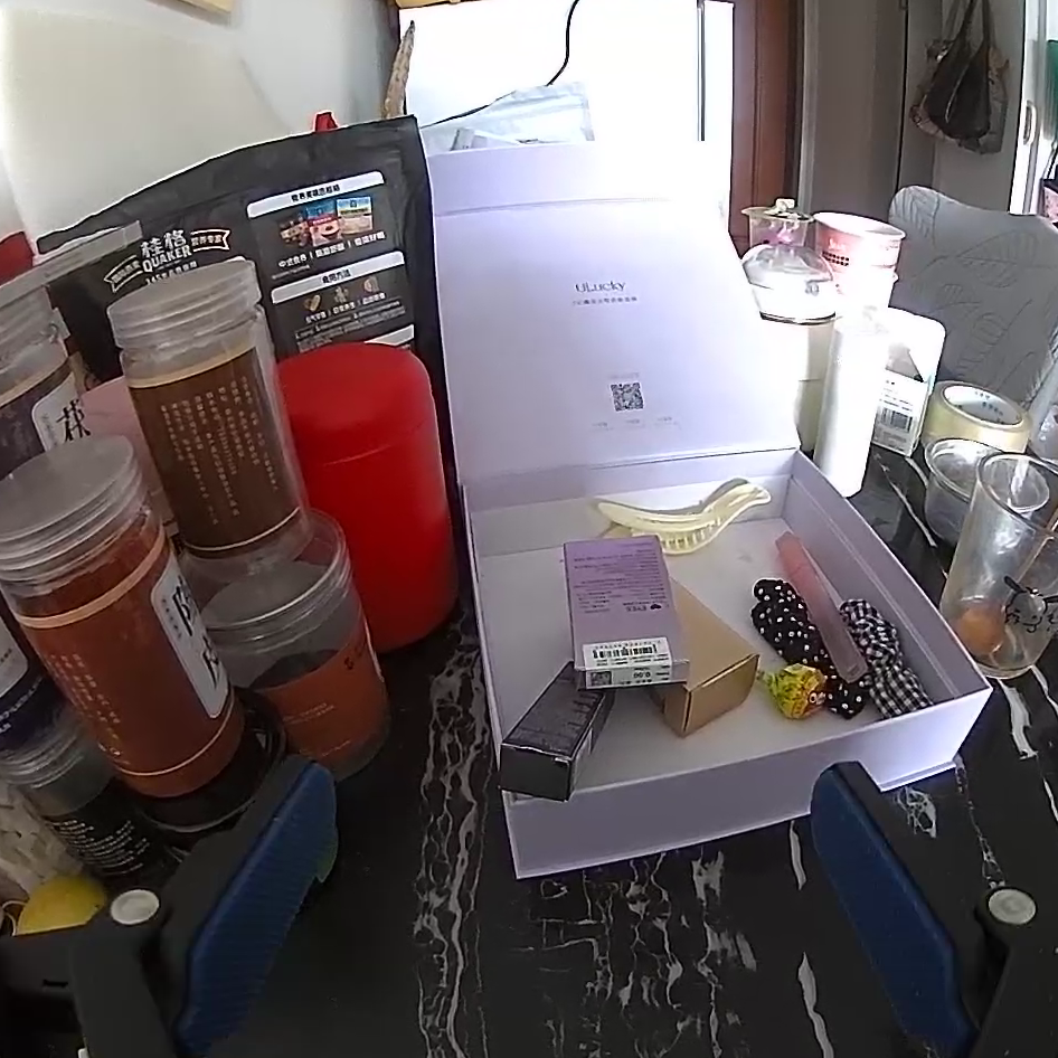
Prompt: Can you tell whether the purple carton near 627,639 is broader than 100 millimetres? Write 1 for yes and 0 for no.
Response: 0

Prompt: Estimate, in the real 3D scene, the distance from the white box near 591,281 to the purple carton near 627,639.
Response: 0.274 metres

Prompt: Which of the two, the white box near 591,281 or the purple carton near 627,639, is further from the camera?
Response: the white box

